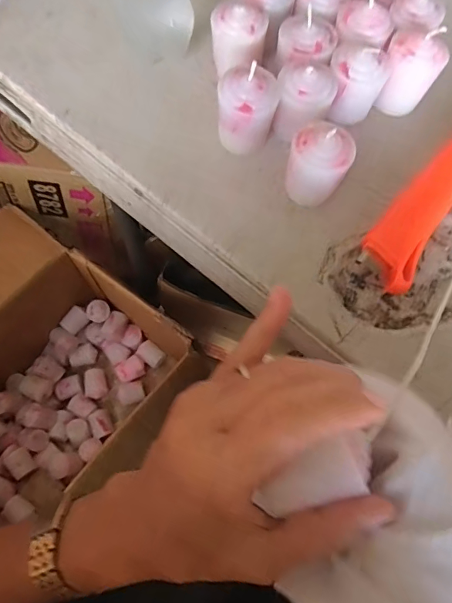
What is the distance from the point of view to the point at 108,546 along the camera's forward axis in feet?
0.692

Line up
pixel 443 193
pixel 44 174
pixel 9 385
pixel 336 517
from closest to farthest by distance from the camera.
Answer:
pixel 336 517, pixel 443 193, pixel 44 174, pixel 9 385

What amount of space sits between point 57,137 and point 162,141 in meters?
0.084

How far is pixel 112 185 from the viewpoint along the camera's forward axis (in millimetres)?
330

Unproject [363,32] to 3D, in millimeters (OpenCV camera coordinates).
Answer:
(92, -179, 306)

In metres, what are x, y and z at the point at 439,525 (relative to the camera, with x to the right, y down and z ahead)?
(0.082, 0.086, 0.178)

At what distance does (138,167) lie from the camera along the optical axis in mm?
313

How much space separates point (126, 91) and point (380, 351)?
254mm

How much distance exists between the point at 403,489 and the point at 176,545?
0.094 meters

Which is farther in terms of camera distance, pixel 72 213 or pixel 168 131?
pixel 72 213

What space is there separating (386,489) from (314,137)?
0.193m

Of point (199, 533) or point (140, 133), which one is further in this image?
point (140, 133)

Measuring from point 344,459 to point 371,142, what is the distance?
23.4 cm

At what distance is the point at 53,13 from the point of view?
0.364 meters

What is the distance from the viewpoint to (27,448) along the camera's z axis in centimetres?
74.9

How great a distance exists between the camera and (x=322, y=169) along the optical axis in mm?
274

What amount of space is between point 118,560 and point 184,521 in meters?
0.049

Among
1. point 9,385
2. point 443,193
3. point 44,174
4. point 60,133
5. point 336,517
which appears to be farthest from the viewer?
point 9,385

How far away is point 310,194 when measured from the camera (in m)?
0.286

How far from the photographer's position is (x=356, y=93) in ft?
0.994

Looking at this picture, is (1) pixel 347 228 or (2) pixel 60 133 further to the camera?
(2) pixel 60 133

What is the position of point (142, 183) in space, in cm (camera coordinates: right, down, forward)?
(-5.6, -8.0, 31.1)

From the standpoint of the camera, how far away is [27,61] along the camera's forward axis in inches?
13.41
